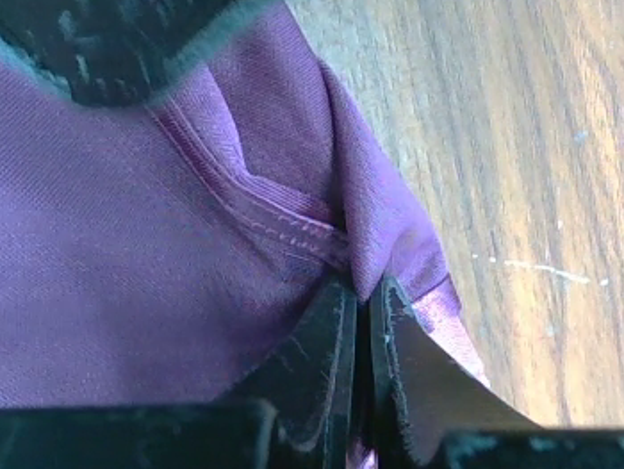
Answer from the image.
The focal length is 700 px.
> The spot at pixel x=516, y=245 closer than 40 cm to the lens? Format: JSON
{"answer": true}
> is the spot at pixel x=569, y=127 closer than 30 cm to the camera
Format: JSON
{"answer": true}
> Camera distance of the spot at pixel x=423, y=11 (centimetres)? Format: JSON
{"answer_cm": 14.5}
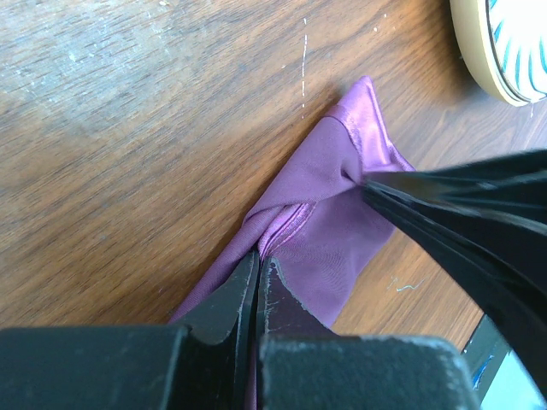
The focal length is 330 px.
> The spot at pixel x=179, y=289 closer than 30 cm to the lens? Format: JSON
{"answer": true}
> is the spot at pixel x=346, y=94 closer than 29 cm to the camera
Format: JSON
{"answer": true}
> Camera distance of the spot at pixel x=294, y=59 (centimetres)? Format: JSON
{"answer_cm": 15.2}
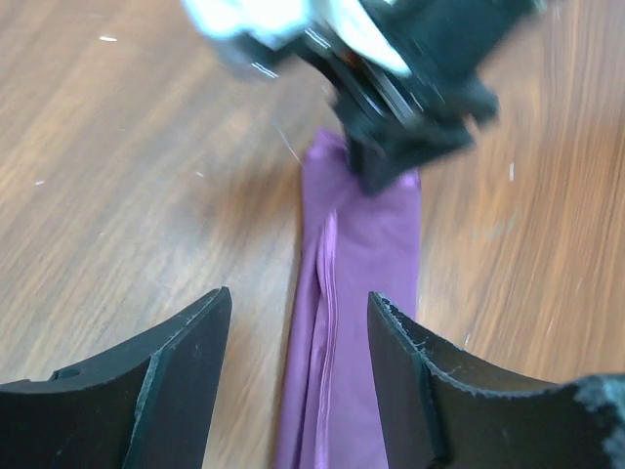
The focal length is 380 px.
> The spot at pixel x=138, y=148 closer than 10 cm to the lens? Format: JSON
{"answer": false}
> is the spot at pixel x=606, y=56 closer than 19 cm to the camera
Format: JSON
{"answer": false}
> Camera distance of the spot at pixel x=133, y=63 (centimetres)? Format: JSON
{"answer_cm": 26.5}
